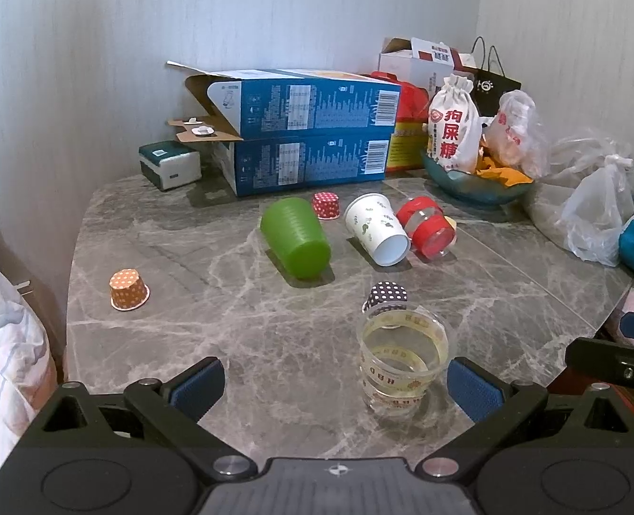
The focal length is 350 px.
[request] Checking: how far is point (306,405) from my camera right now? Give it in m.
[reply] Estimated at 0.274 meters.
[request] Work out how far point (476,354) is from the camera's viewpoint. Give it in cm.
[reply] Point (476,354) sits about 32.6 centimeters away.
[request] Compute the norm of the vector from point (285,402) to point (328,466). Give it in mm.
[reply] Roughly 234 millimeters in a straight line.
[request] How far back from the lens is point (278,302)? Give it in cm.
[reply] Depth: 38.0 centimeters.
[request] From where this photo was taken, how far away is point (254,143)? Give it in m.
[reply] Point (254,143) sits about 0.552 meters away.
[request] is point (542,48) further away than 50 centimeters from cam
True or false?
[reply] True.
